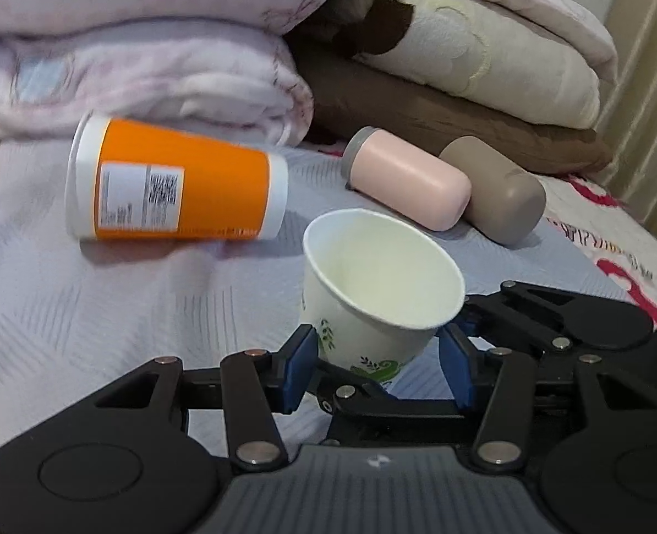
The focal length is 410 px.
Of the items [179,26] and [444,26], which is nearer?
[179,26]

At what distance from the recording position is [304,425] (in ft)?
0.58

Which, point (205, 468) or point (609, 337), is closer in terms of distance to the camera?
point (205, 468)

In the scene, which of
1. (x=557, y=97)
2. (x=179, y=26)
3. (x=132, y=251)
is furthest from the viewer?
(x=557, y=97)

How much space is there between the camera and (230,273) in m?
0.25

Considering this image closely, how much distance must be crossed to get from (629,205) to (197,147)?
1189 mm

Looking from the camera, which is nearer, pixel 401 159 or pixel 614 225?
pixel 401 159

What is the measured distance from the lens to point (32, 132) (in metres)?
0.28

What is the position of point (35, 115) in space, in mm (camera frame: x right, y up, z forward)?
(-261, 123, 272)

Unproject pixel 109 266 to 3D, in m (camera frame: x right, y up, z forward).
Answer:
(-0.132, -0.001, 0.223)

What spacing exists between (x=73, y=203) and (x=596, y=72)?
33.22 inches

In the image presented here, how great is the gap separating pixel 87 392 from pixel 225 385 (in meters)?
0.11

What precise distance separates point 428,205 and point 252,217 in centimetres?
16.1

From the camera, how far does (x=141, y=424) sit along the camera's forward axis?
68 mm

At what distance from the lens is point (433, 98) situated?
51.5 cm

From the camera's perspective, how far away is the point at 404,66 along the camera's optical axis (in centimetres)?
47.3

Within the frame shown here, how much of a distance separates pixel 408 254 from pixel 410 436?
93mm

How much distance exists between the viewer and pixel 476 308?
6.96 inches

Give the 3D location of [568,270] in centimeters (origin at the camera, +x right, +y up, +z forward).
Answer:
(24.0, -0.7, 36.4)

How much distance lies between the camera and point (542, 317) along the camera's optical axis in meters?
0.16

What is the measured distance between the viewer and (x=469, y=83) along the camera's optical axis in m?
0.51

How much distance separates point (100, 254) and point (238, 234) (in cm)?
9.0

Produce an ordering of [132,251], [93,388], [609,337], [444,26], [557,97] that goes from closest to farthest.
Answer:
[609,337]
[93,388]
[132,251]
[444,26]
[557,97]
